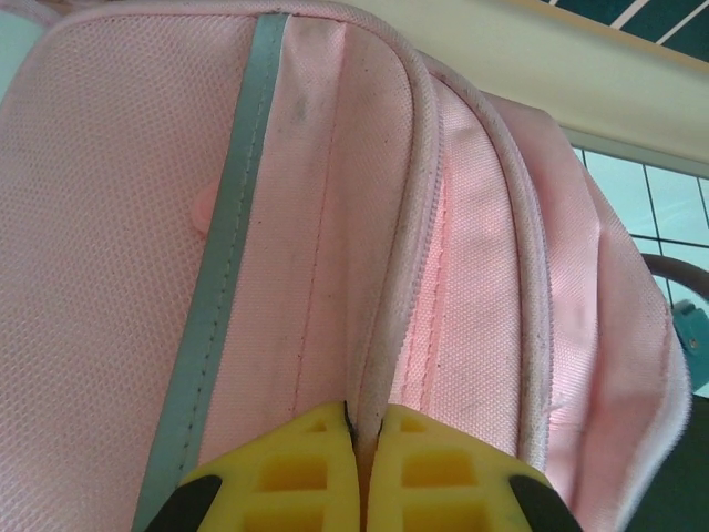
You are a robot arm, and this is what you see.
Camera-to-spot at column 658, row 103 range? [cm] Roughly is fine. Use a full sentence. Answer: Looking through the camera, the spot at column 658, row 103 is about 47 centimeters away.
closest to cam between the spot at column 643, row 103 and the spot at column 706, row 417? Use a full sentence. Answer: From the camera's viewpoint, the closer of the spot at column 643, row 103 and the spot at column 706, row 417 is the spot at column 706, row 417.
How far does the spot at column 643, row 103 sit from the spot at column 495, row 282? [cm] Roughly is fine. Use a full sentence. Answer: The Euclidean distance from the spot at column 495, row 282 to the spot at column 643, row 103 measures 48 centimeters.
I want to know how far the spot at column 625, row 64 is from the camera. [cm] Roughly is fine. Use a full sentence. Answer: The range from the camera to the spot at column 625, row 64 is 42 centimeters.
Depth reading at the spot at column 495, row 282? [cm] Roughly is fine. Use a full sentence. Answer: The camera is separated from the spot at column 495, row 282 by 11 centimeters.
